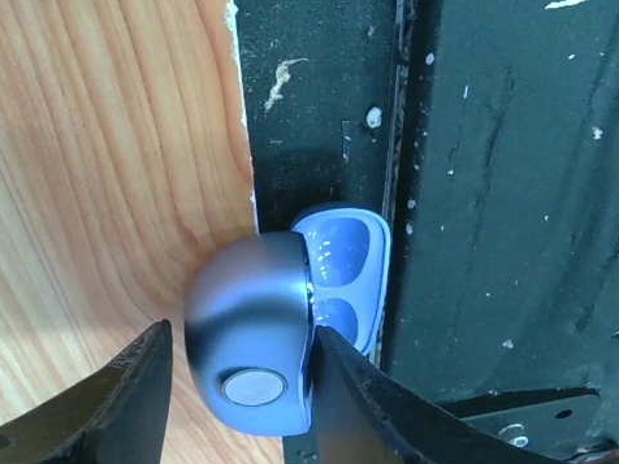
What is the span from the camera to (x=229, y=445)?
0.654 feet

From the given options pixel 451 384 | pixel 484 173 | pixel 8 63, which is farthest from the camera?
pixel 451 384

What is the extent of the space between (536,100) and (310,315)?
70 mm

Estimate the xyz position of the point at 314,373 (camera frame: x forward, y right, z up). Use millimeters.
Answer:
(133, 1, -34)

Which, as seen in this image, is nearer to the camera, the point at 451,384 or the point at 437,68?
the point at 437,68

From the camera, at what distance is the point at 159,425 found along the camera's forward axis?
0.375 ft

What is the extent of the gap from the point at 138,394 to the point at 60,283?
5.6 cm

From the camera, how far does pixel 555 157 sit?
5.73 inches

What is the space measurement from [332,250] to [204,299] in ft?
0.119

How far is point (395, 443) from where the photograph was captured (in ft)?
0.241

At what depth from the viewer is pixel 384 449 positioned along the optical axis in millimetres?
73

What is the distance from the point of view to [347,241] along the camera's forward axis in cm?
14.6

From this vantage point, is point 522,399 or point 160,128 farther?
point 522,399

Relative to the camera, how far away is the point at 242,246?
13.4cm

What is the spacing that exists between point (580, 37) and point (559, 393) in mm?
140

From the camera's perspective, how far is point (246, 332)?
0.126 meters

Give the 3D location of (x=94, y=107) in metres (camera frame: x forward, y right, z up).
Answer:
(0.110, -0.043, 0.025)

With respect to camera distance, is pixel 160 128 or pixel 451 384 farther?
pixel 451 384

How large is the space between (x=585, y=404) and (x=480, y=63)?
0.156 meters

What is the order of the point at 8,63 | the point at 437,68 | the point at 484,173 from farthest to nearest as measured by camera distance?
the point at 484,173 > the point at 437,68 > the point at 8,63

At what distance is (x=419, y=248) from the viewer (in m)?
0.155

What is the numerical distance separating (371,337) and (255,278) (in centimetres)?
5.5

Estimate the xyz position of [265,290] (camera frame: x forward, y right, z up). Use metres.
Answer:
(0.126, -0.010, -0.013)
